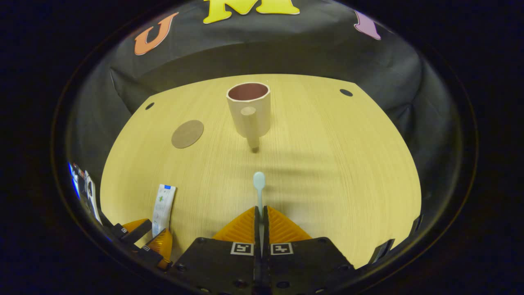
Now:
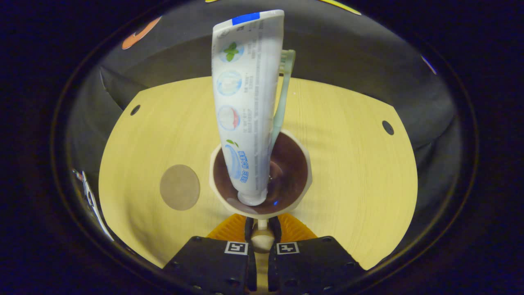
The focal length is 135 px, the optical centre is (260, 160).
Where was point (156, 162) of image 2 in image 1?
[172, 124]
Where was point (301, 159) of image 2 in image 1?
[257, 83]
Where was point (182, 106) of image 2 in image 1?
[190, 95]
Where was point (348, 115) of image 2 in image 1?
[305, 88]
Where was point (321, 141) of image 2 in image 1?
[283, 100]
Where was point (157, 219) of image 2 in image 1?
[164, 160]
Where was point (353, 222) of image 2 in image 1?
[324, 142]
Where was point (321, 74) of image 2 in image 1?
[285, 69]
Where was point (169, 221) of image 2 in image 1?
[176, 156]
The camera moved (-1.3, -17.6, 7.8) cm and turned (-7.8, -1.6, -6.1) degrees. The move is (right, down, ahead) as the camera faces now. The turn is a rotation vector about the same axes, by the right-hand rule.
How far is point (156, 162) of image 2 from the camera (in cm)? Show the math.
Match in image 1: (172, 124)
Lens distortion: too large to triangulate
Depth ≈ 20.5 cm
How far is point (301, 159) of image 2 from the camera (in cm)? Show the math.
Match in image 1: (257, 83)
Lens distortion: too large to triangulate
Depth ≈ 10.1 cm
